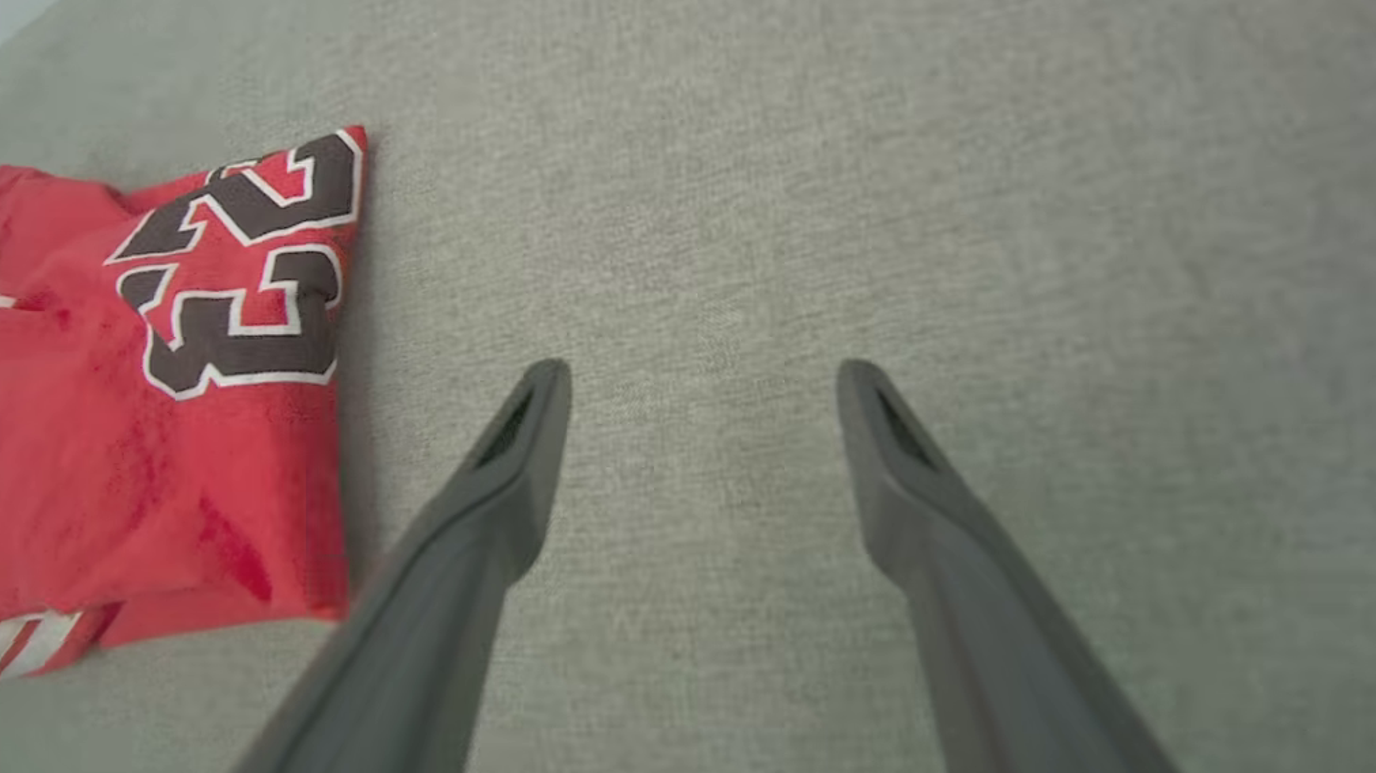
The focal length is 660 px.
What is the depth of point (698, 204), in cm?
16.9
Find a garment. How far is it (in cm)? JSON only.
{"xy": [128, 402], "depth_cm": 19.4}
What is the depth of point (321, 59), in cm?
24.3
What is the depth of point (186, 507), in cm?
18.2
